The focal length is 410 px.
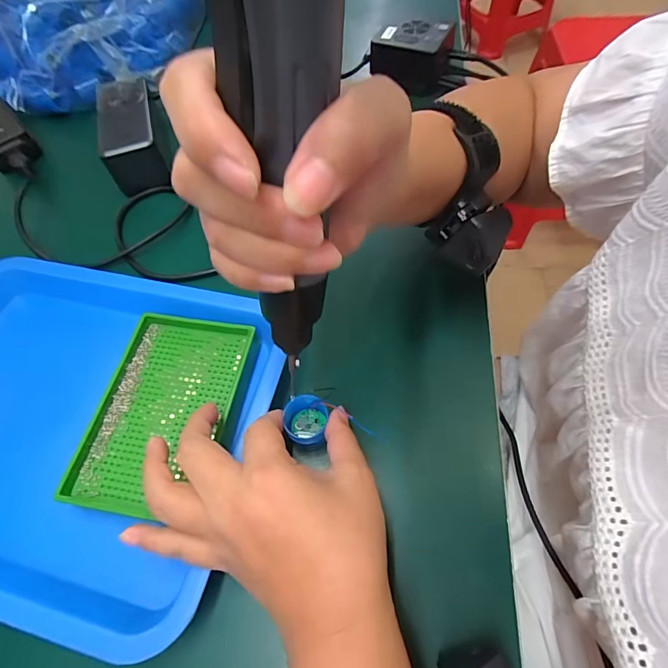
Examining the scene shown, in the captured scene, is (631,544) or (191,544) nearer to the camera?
(631,544)

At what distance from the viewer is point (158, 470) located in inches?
8.61

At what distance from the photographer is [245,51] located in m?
0.11

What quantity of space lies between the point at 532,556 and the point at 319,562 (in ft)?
0.79

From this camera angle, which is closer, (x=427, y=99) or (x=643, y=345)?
(x=643, y=345)

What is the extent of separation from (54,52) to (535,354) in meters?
0.61

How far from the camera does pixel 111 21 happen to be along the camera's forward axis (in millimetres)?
480

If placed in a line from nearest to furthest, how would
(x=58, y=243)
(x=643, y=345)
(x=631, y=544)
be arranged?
(x=631, y=544)
(x=643, y=345)
(x=58, y=243)

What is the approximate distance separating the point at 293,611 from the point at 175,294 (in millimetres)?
231

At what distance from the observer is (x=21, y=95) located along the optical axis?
510mm

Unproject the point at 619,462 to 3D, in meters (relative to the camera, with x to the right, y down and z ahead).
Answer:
(0.141, 0.063, 0.203)

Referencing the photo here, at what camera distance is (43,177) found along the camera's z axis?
46.8cm

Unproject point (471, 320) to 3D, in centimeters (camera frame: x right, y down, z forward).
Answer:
(10.8, -1.1, 32.3)

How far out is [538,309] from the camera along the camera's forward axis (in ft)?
4.34

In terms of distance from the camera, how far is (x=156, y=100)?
0.49 metres

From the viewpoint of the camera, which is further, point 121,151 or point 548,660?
point 121,151

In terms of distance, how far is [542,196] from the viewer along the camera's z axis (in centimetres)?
31.7

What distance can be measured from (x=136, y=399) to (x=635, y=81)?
353 mm

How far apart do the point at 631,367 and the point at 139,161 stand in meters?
0.43

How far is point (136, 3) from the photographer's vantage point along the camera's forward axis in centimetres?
49.9

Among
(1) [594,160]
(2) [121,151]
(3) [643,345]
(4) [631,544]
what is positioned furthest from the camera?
(2) [121,151]

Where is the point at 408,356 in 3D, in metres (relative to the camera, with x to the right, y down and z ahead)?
(0.059, 0.018, 0.324)

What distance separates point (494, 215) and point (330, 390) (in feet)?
0.56
